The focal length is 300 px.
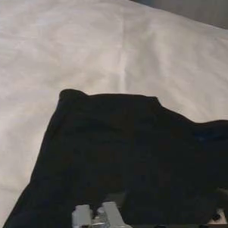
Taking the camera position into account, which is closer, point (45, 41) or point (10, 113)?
point (10, 113)

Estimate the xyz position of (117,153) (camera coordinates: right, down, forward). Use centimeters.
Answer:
(0.4, 4.3, 33.1)

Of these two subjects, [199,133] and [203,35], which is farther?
[203,35]

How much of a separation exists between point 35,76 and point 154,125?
0.673ft

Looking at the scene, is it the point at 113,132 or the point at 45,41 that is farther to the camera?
the point at 45,41

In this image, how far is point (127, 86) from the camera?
505 millimetres

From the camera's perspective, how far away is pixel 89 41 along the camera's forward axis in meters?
0.686

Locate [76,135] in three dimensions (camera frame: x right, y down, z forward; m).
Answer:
(-0.041, 0.024, 0.350)

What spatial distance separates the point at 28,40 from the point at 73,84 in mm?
209

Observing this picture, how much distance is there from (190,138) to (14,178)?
0.727 feet

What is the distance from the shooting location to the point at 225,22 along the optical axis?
3347 mm

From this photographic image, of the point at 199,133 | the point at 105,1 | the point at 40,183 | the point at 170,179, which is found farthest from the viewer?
the point at 105,1

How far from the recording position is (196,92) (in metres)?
0.555

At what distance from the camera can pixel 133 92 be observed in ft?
1.585

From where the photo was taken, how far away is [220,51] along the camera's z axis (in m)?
0.868

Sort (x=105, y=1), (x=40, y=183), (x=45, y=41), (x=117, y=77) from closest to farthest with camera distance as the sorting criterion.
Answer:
(x=40, y=183), (x=117, y=77), (x=45, y=41), (x=105, y=1)

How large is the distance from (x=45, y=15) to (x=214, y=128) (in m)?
0.586

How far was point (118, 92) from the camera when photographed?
47.5 centimetres

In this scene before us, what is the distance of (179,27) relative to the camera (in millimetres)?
1041

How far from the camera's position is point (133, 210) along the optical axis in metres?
0.267

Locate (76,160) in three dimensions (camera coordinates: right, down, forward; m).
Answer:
(-0.038, 0.047, 0.313)

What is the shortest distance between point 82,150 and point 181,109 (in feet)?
0.688

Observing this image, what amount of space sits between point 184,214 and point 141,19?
2.885 feet
